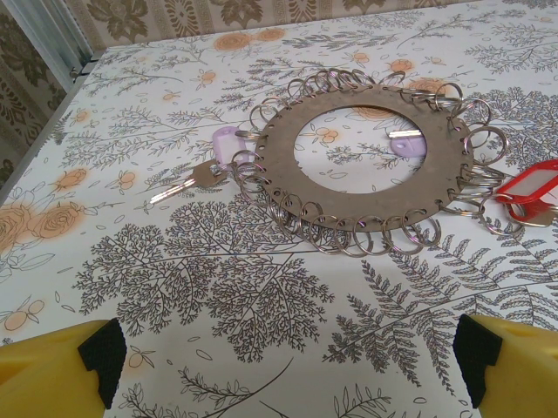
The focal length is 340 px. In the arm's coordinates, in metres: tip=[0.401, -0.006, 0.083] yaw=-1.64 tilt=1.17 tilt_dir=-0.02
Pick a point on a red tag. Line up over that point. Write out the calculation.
Red tag: pixel (537, 180)
Spot straight below the gripper: (305, 392)
Offset right in the picture: about 0.136 m
Offset up in the picture: about 0.101 m
Picture right, in the arm's axes = (cos(yaw), sin(yaw)) = (cos(-1.64), sin(-1.64)) = (-0.069, -0.998)
Picture up, in the arm's axes = (-sin(yaw), cos(yaw)) = (0.998, -0.069)
Move = offset right * picture right + offset up * picture up = 0.136 * (-0.069, -0.998) + 0.101 * (0.998, -0.069) = (0.091, -0.143) m
Goal = tip + move = (0.401, -0.006) + (0.091, -0.143) = (0.492, -0.149) m
Distance to move = sqrt(0.091^2 + (-0.143)^2) = 0.169 m
Lined up before the move (within 0.02 m)? 0.169 >= 0.02, so no
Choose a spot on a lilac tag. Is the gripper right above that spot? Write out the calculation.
Lilac tag: pixel (405, 147)
Spot straight below the gripper: (305, 392)
Offset right in the picture: about 0.074 m
Offset up in the picture: about 0.143 m
Picture right, in the arm's axes = (cos(yaw), sin(yaw)) = (cos(-1.64), sin(-1.64)) = (-0.069, -0.998)
Picture up, in the arm's axes = (-sin(yaw), cos(yaw)) = (0.998, -0.069)
Move = offset right * picture right + offset up * picture up = 0.074 * (-0.069, -0.998) + 0.143 * (0.998, -0.069) = (0.138, -0.084) m
Goal = tip + move = (0.401, -0.006) + (0.138, -0.084) = (0.539, -0.090) m
Distance to move = sqrt(0.138^2 + (-0.084)^2) = 0.162 m
Lined up (within 0.02 m)? 0.162 >= 0.02, so no
